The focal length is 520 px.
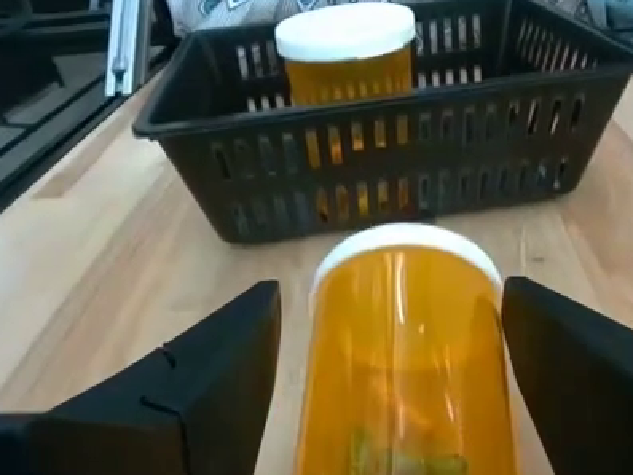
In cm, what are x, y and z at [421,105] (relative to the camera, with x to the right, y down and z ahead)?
(3.1, -3.9, 14.9)

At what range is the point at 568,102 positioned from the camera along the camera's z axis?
0.15 meters

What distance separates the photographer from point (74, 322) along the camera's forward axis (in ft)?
0.56

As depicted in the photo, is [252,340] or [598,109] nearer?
[252,340]

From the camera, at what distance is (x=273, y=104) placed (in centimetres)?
24.9

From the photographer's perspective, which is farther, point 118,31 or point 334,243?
point 118,31

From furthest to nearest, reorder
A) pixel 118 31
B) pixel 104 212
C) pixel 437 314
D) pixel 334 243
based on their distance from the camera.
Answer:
1. pixel 118 31
2. pixel 104 212
3. pixel 334 243
4. pixel 437 314

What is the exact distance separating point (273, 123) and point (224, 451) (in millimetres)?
100

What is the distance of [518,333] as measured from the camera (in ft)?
0.31

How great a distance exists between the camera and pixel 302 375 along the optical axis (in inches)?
5.49

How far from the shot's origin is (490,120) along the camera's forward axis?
0.512ft

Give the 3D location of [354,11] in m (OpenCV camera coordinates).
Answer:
(0.013, -0.077, 0.175)

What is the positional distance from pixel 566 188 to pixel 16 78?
19.36 inches

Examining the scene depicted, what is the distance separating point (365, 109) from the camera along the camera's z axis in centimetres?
14.9

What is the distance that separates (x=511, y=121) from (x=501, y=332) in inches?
3.13

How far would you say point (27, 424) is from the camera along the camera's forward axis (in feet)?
0.12

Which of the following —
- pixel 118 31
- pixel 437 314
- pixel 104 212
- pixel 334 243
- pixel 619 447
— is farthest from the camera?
pixel 118 31

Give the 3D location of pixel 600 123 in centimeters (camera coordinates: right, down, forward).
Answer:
(9.1, -3.7, 15.9)

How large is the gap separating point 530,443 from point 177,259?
0.425ft

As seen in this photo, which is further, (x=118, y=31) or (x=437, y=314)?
(x=118, y=31)

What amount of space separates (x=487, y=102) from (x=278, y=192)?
71 mm

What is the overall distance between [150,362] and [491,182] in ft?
0.45

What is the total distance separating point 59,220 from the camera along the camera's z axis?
224 mm
